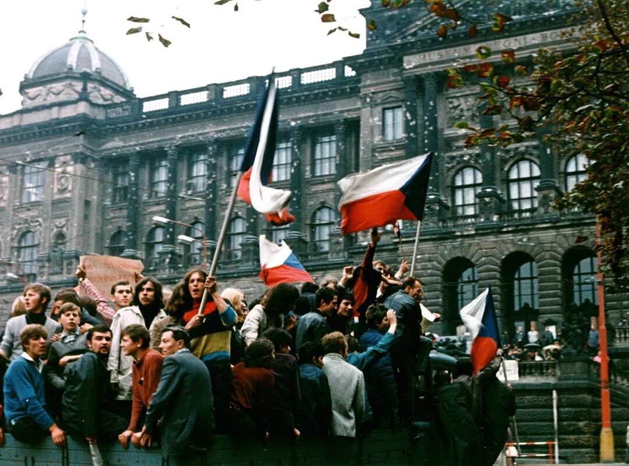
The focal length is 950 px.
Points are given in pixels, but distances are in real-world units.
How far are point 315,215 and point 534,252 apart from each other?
14781 millimetres

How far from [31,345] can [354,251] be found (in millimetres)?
35680

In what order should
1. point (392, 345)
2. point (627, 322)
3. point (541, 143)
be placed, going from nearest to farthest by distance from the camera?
point (392, 345) < point (627, 322) < point (541, 143)

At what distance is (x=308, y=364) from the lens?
32.5ft

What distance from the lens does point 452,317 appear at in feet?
139

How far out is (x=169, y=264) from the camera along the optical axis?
5275cm

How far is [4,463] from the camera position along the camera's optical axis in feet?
31.2

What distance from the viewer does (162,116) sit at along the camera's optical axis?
5675 cm

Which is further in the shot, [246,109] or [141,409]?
[246,109]

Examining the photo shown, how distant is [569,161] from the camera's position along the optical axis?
42969mm

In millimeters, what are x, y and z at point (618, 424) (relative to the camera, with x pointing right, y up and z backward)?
(8963, -5663, -28141)

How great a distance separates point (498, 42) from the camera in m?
44.0

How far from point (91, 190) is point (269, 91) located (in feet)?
162

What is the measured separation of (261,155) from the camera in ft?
32.1

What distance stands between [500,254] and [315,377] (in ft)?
105

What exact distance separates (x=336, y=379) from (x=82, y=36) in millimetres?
57897

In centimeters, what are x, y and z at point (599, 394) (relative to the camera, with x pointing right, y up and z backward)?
(862, -489, -2883)

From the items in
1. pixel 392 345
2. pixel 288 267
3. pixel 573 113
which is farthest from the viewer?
pixel 288 267

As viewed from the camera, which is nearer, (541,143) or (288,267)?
(288,267)

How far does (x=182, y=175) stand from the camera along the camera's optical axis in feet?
185

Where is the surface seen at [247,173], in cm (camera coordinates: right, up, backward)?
(-69, 62, -991)

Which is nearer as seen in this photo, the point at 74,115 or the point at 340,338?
the point at 340,338

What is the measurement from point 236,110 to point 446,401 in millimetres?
44381
